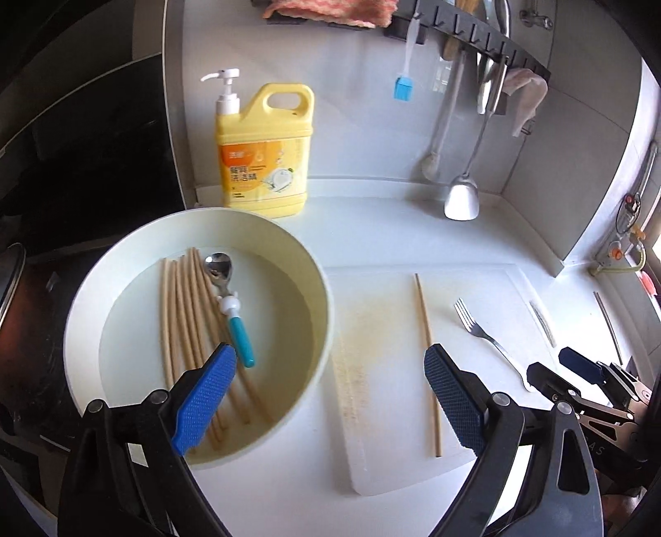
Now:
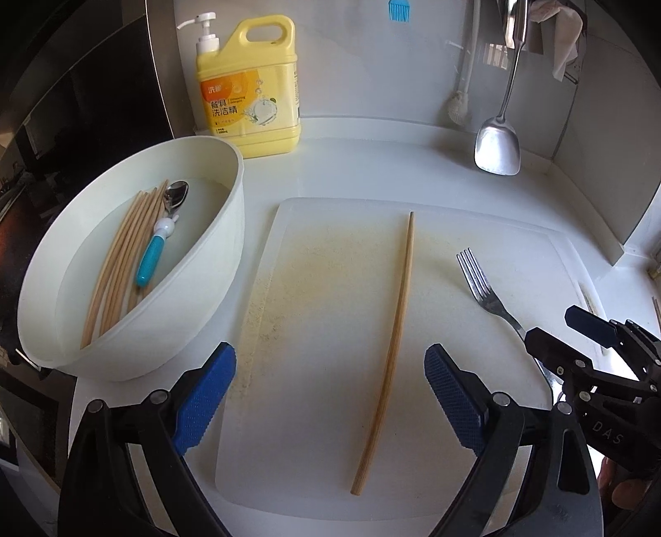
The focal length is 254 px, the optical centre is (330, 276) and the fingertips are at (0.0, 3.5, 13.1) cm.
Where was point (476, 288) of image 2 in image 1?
[467, 324]
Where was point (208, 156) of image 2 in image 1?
[243, 228]
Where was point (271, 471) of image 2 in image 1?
[389, 463]
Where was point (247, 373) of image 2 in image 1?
[353, 409]
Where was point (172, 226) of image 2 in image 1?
[239, 304]
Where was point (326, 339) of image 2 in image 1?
[394, 375]
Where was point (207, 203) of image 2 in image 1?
[257, 277]
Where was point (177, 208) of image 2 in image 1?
[228, 283]
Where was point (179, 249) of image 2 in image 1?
[257, 326]
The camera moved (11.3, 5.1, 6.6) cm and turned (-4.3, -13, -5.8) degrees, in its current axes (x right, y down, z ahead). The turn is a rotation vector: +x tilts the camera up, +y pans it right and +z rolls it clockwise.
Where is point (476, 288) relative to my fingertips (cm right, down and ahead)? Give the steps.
In image 1: (467, 324)
Lens distortion: too large to triangulate
Depth ≈ 18.3 cm
Right of the camera ≈ 12.0 cm
Down from the camera ≈ 0.9 cm
From the fingertips = (right, down, depth) - fingertips = (12.0, 0.9, 18.3) - (0.0, 3.5, 13.1) = (12.0, -2.6, 5.2) cm
Between the fingers? no
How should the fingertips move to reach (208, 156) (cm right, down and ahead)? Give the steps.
In image 1: (243, 228)
Lens distortion: too large to triangulate
Depth ≈ 24.3 cm
Right of the camera ≈ -13.9 cm
Down from the camera ≈ -13.7 cm
From the fingertips = (right, down, depth) - fingertips = (-13.9, -13.7, 24.3) - (0.0, 3.5, 13.1) = (-13.9, -17.2, 11.2) cm
Between the fingers? no
